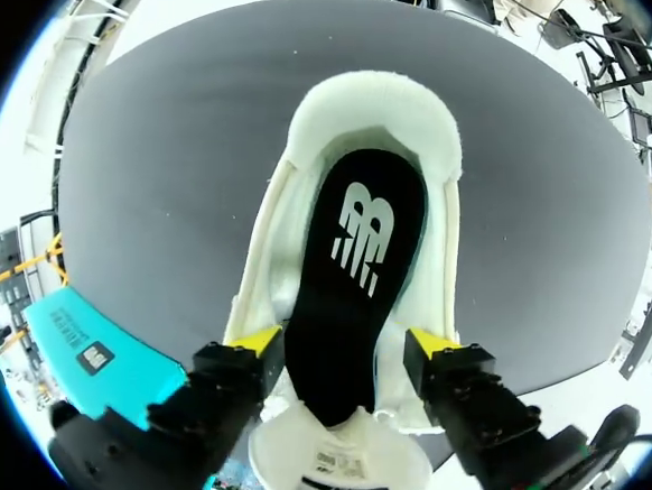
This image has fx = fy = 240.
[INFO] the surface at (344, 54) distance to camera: 13.9 cm
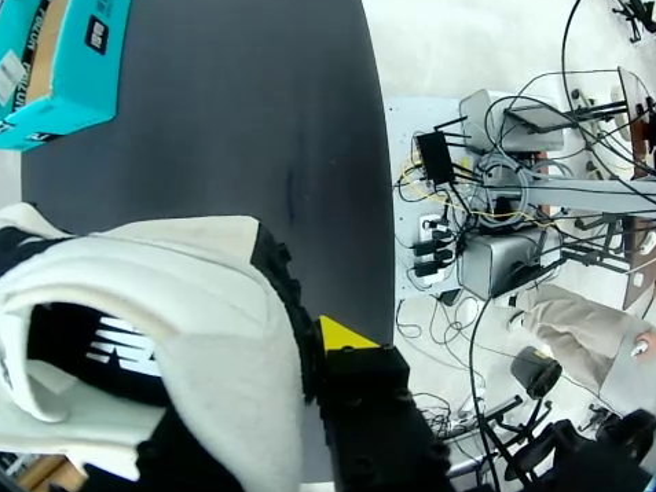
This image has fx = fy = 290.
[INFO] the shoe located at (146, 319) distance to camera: 6.6 cm
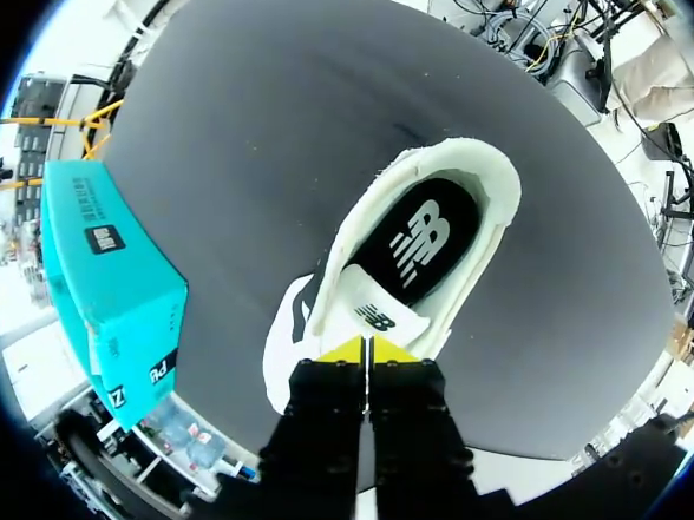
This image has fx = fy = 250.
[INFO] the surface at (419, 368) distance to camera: 7.9 cm
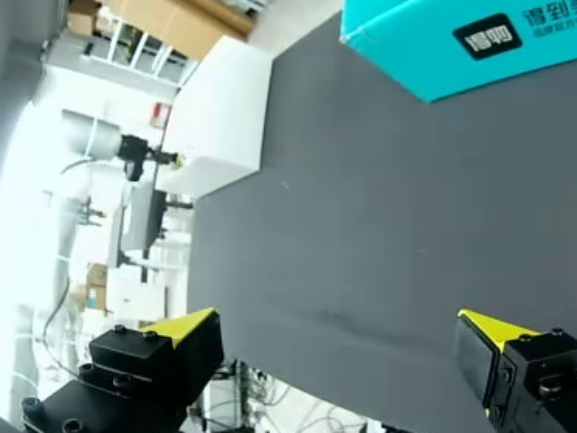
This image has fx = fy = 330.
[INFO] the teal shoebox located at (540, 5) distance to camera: 16.9 cm
